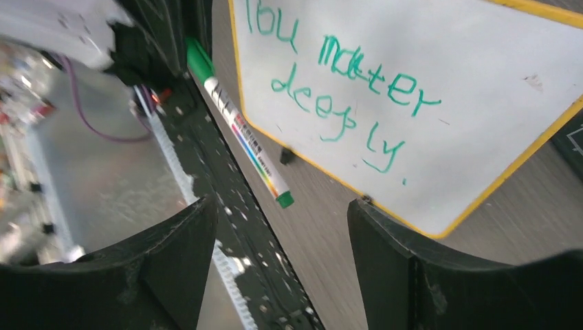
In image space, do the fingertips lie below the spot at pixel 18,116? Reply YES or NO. YES
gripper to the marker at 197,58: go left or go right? left
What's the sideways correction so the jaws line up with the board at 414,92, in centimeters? right: 12.2 cm
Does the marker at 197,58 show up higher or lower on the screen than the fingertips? higher
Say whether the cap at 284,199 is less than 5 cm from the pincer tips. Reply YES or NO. YES
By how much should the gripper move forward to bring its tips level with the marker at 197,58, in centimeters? about 10.8 cm
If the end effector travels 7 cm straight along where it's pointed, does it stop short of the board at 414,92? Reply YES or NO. YES
